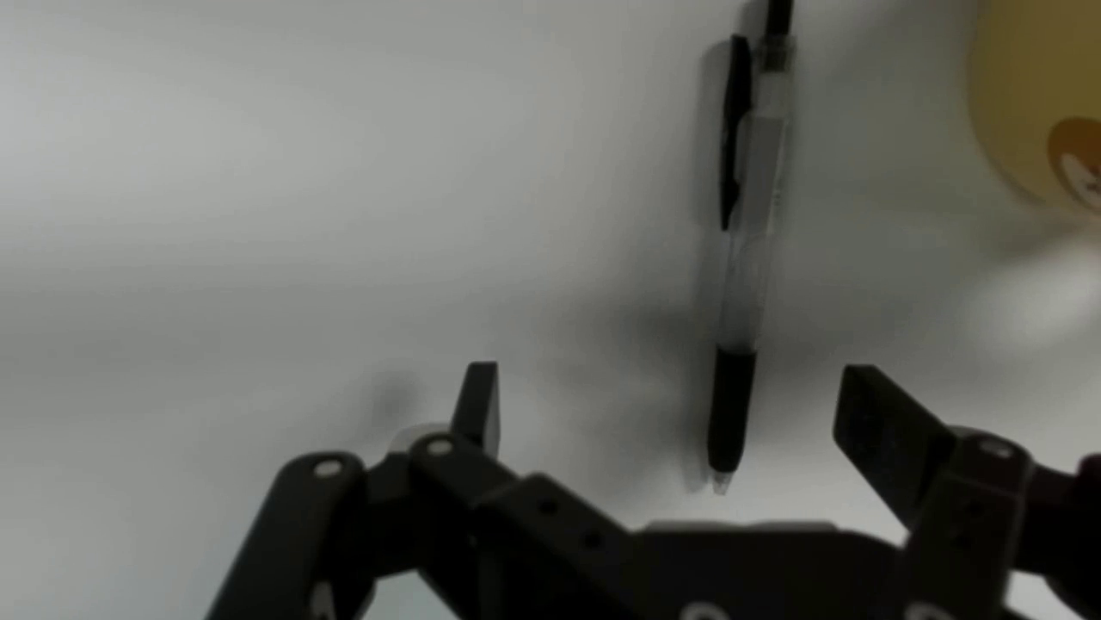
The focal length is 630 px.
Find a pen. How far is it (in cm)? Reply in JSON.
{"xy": [759, 97], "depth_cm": 14.5}
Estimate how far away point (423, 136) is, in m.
0.156
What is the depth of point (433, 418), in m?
0.189
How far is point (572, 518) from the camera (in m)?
0.089
